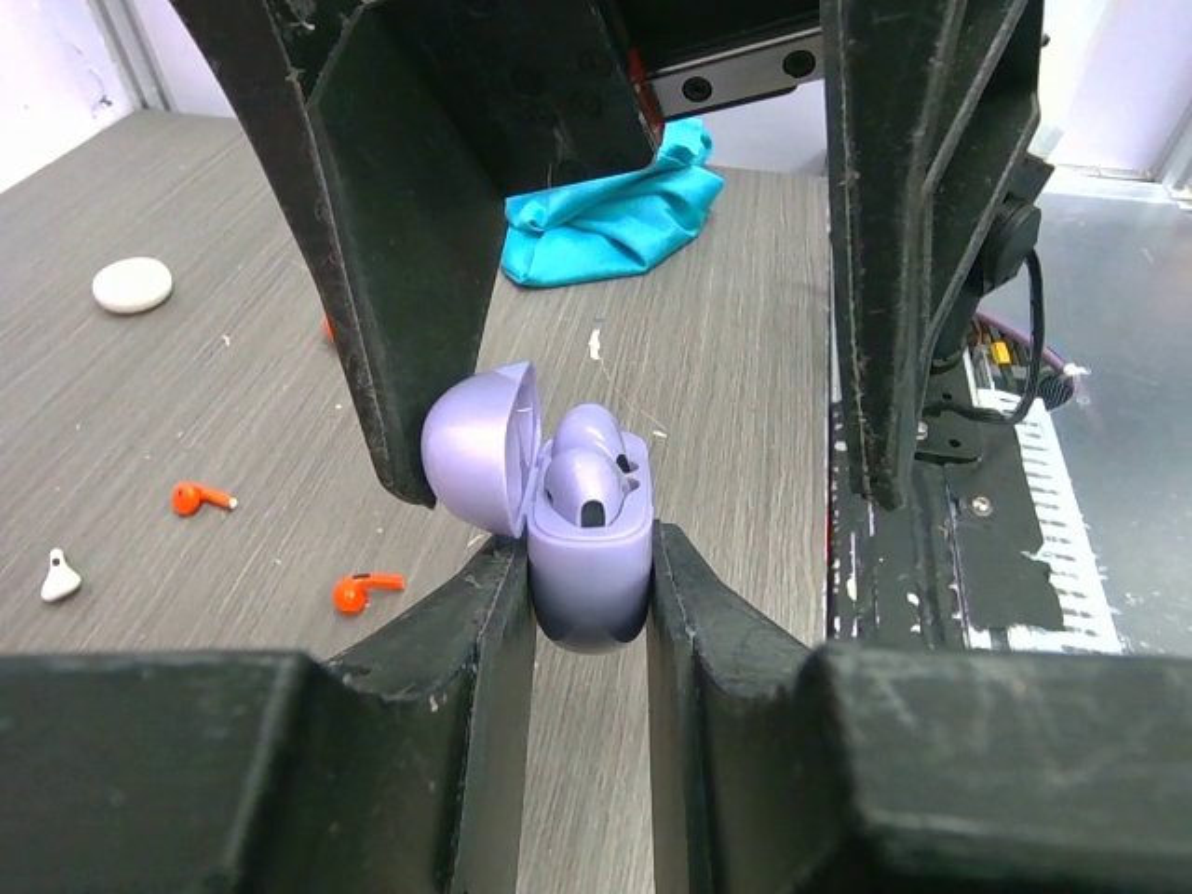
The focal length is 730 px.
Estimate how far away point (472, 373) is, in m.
0.147
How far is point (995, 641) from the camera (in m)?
0.331
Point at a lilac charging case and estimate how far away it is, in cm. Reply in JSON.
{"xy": [589, 546], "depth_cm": 10.8}
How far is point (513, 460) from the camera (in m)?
0.117
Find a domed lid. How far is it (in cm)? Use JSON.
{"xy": [481, 447], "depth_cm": 11.2}
